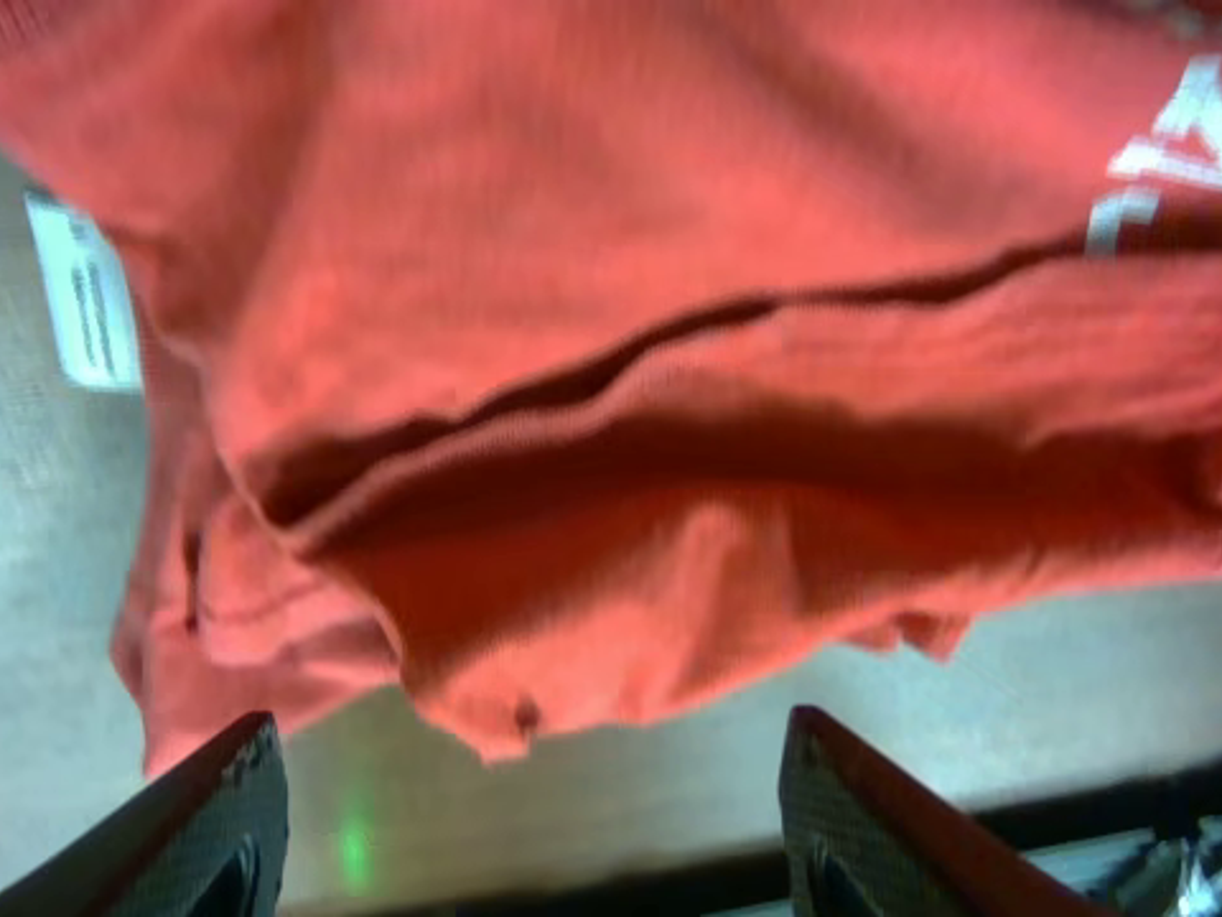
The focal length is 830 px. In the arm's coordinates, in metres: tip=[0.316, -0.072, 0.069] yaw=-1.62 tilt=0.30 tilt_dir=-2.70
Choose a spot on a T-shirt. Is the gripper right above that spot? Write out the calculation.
T-shirt: at (731, 334)
Going straight down, the gripper lands at: (484, 426)
Gap right in the picture ≈ 0.041 m
Gap up in the picture ≈ 0.014 m
Picture right, in the arm's axes = (cos(yaw), sin(yaw)) = (cos(-1.62), sin(-1.62)) = (-0.049, -0.999)
Picture up, in the arm's axes = (-sin(yaw), cos(yaw)) = (0.999, -0.049)
Move = gap right · picture right + gap up · picture up = 0.041 · (-0.049, -0.999) + 0.014 · (0.999, -0.049) = (0.012, -0.042) m
New position = tip + move = (0.316, -0.072) + (0.012, -0.042) = (0.328, -0.114) m
Length of the move = √(0.012² + (-0.042)²) = 0.044 m
Lined up (within 0.02 m)? 0.044 ≥ 0.02, so no
